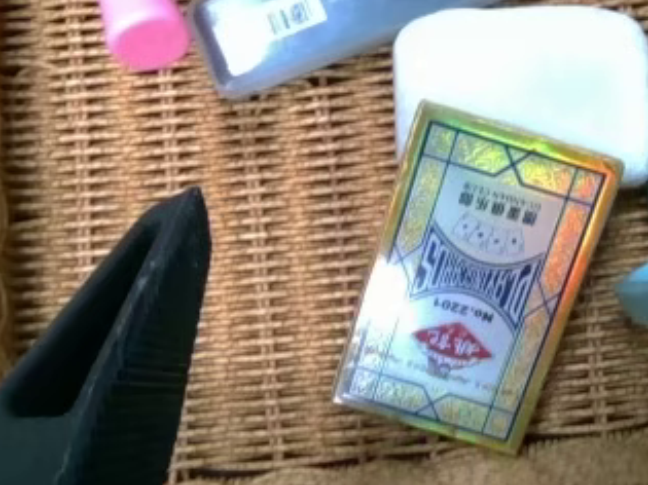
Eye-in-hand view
The camera sees the barcode label at column 295, row 13 at a depth of 22.8 centimeters.
Checking the spot at column 60, row 348 against the gold-and-red printed card box at column 480, row 276, the farther from the camera turns out to be the gold-and-red printed card box at column 480, row 276.
The depth at the spot at column 280, row 303 is 23.7 centimeters.
As for the spot at column 132, row 457 and the spot at column 457, row 366, the farther away is the spot at column 457, row 366.
Between the spot at column 188, row 241 and the spot at column 7, row 299, the one closer to the camera is the spot at column 188, row 241.
The range from the camera to the spot at column 81, row 99 is 24.8 centimeters.
The direct distance between the barcode label at column 295, row 13 and the gold-and-red printed card box at column 480, row 276 works out to 10.9 centimeters.
